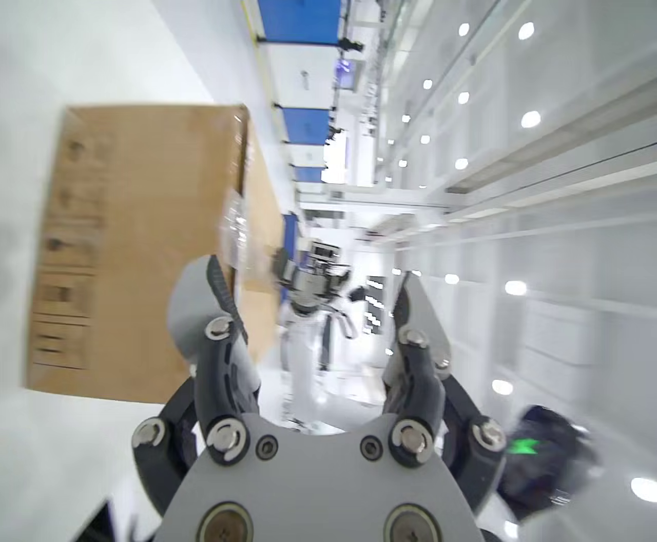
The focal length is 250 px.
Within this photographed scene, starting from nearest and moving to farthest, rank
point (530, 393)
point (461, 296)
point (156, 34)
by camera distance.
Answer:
point (156, 34) → point (530, 393) → point (461, 296)

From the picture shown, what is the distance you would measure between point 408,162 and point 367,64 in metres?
2.453

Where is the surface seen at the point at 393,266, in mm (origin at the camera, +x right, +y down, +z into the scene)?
(2364, -340, 7761)

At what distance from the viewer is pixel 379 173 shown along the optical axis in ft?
21.892

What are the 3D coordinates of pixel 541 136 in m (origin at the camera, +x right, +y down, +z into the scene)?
(2.735, -1.725, 2.797)

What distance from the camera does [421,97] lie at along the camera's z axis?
5303 millimetres

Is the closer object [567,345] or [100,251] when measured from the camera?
[100,251]

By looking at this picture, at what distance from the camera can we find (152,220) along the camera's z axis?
181 millimetres

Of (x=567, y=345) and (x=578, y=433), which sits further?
(x=567, y=345)

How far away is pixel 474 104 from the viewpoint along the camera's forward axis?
4053 millimetres

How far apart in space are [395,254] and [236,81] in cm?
639.1

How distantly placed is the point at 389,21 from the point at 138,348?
6.251 m

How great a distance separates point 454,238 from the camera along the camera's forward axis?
5223mm

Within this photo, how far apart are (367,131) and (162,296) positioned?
7.614 m

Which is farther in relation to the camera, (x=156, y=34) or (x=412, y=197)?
(x=412, y=197)

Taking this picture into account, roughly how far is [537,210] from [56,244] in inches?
179.49

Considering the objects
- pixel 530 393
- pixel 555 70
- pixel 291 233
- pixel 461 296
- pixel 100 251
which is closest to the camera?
pixel 100 251

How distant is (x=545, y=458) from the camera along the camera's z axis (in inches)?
15.98

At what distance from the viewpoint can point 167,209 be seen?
0.596ft

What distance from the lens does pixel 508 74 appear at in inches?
127.63

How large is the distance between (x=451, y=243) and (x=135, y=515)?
5.929 metres

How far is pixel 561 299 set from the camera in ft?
9.017

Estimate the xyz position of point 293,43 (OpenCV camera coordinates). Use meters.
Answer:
(-0.325, -3.006, 3.005)
